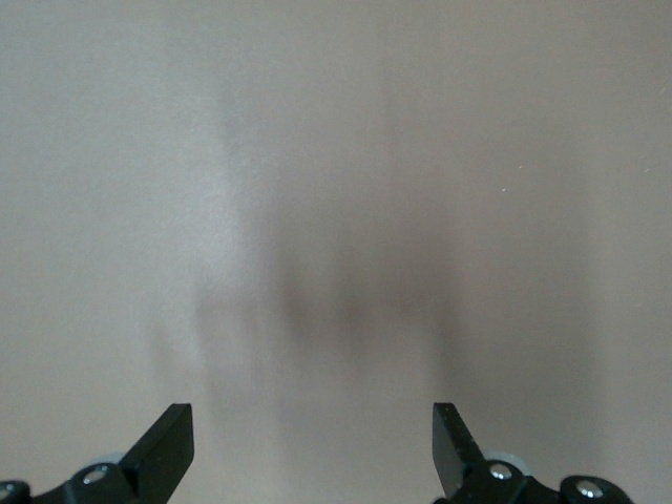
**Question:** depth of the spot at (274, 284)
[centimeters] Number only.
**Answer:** 25.1

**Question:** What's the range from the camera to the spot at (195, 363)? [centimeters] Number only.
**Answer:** 24.6

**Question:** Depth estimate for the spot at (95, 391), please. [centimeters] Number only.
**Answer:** 23.9

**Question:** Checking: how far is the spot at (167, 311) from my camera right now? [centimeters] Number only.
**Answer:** 24.3

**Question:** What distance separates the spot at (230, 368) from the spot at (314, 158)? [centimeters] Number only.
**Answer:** 13.9

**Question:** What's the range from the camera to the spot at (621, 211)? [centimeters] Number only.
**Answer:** 28.1

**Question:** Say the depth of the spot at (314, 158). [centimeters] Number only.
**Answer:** 25.1

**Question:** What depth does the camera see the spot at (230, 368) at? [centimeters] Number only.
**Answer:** 24.9

